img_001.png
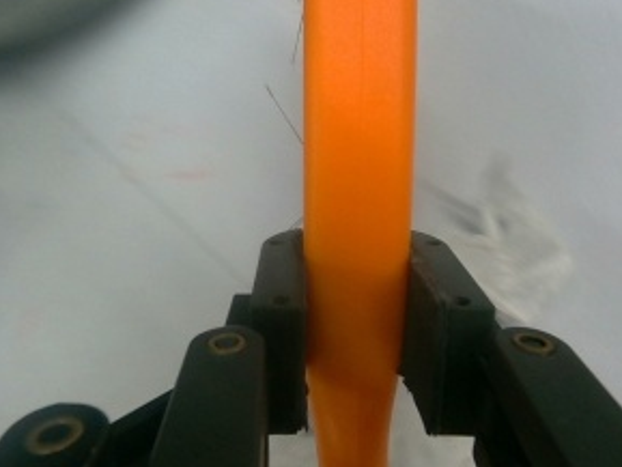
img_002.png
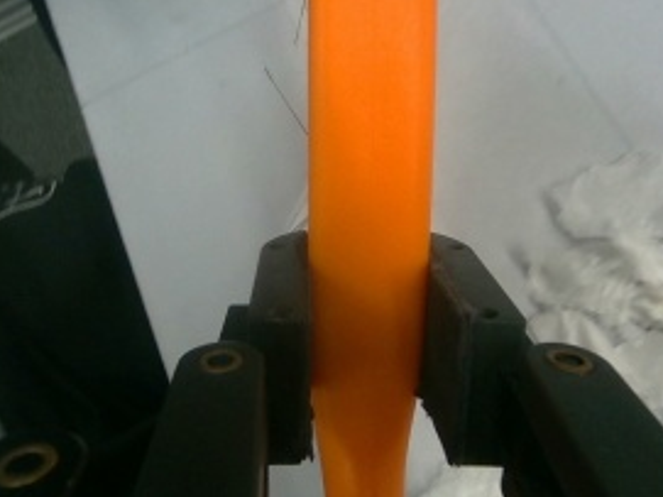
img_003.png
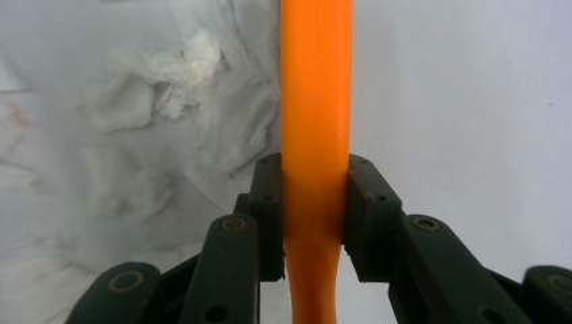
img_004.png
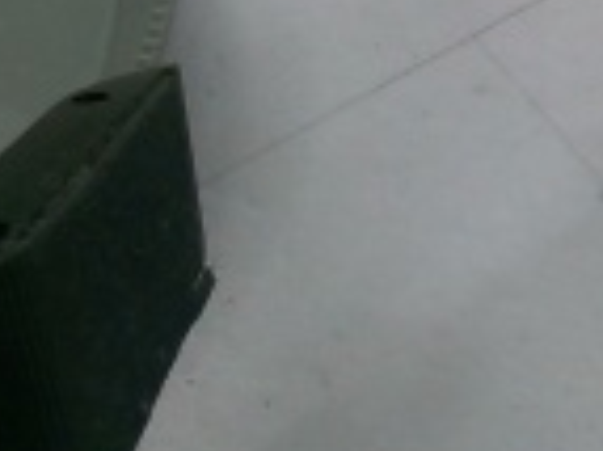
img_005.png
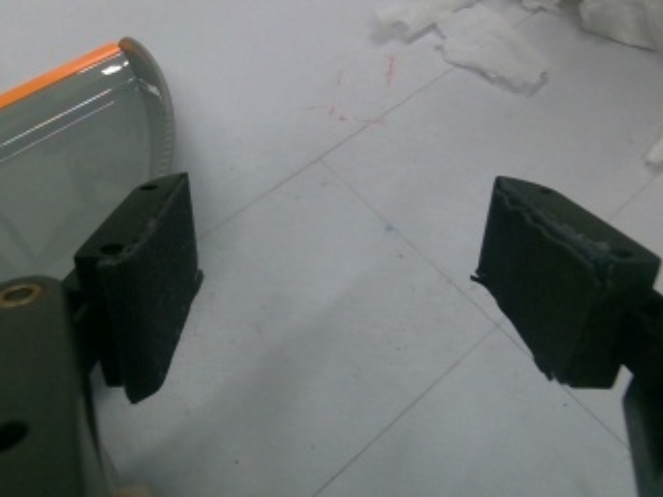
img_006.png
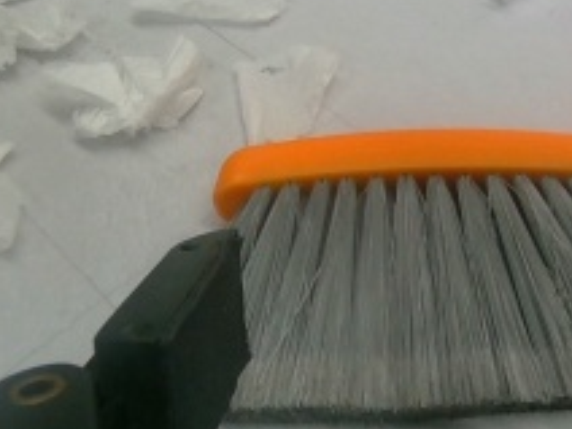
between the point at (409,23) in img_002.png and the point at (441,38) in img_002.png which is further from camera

The point at (441,38) in img_002.png

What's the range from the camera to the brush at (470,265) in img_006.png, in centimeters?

Approximately 14.0 cm

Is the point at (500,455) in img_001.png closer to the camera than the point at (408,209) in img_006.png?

Yes

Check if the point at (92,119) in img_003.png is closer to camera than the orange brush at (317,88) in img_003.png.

No

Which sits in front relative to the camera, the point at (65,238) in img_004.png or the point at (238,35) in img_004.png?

The point at (65,238) in img_004.png

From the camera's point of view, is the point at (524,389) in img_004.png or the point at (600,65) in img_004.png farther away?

The point at (600,65) in img_004.png

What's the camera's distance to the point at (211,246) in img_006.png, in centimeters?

Approximately 9.4 cm

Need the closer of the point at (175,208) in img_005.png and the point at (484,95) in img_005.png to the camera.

The point at (175,208) in img_005.png

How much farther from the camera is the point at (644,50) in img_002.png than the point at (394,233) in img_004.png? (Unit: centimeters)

4.9 cm

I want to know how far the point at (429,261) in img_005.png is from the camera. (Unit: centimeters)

Approximately 16.1 cm

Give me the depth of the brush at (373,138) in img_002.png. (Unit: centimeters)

Approximately 8.7 cm

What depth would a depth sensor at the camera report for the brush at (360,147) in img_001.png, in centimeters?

Approximately 8.8 cm

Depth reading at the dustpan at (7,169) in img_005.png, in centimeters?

Approximately 18.4 cm

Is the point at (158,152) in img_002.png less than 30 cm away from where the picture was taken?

Yes

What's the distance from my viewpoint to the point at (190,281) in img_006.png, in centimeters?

Approximately 8.4 cm

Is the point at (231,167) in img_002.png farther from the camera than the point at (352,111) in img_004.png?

Yes

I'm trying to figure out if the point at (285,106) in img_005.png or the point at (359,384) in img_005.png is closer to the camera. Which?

The point at (359,384) in img_005.png

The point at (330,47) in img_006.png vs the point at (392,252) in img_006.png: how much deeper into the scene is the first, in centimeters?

Approximately 7.0 cm

